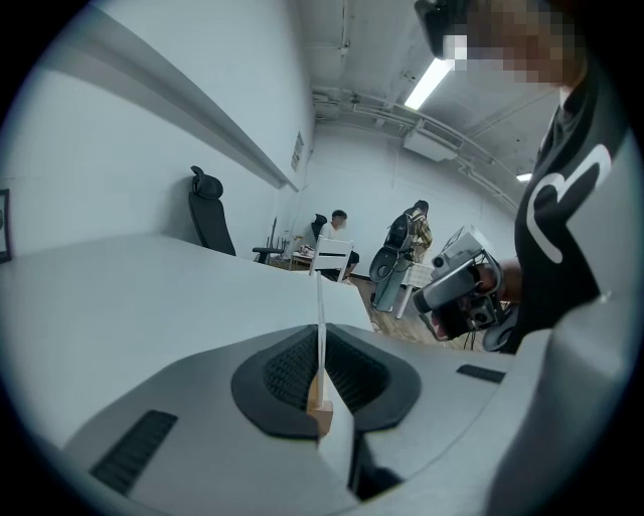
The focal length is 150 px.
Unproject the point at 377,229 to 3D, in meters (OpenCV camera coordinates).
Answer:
(1.054, -0.495, 2.676)

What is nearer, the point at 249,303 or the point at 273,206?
the point at 249,303

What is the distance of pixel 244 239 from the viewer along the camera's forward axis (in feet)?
4.771

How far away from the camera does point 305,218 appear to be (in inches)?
106.34

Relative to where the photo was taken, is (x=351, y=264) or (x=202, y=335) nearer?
(x=202, y=335)

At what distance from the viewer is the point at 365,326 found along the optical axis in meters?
0.305

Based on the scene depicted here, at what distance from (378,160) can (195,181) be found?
2841 millimetres

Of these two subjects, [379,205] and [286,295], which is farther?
[379,205]

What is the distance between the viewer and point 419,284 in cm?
161.4

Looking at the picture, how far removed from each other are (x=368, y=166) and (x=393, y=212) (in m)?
0.953

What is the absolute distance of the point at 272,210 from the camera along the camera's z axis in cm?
197.3

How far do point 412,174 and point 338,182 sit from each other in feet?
4.726

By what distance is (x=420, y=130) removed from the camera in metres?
1.708

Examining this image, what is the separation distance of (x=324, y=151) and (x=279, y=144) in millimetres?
1447

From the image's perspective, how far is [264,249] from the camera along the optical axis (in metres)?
1.146

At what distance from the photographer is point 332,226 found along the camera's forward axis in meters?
2.375

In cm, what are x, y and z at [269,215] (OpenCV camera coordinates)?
(-67.9, -54.2, 191.5)
